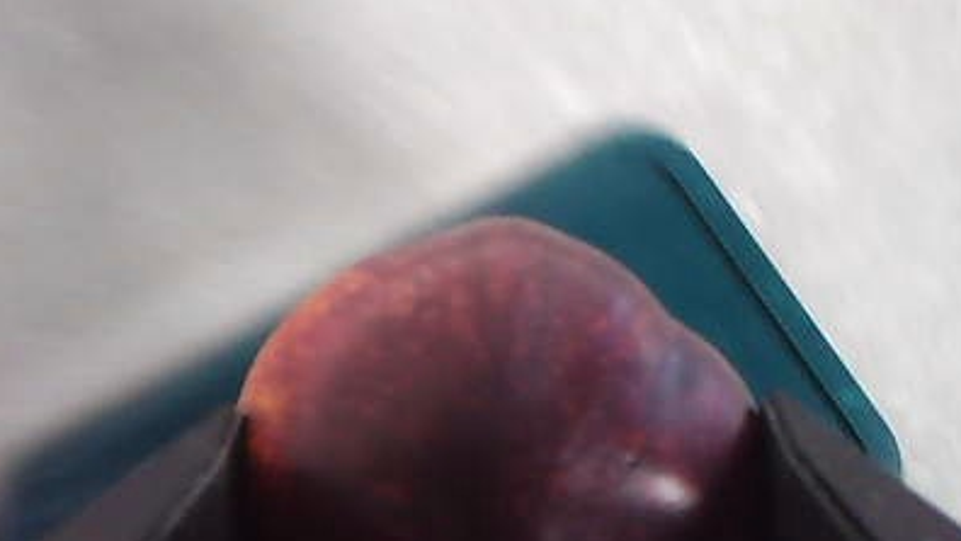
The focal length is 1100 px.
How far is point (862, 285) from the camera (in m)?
0.41
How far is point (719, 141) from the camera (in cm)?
42.1
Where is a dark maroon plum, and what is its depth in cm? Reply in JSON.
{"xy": [503, 520], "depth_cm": 10.1}
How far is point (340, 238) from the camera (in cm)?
38.0
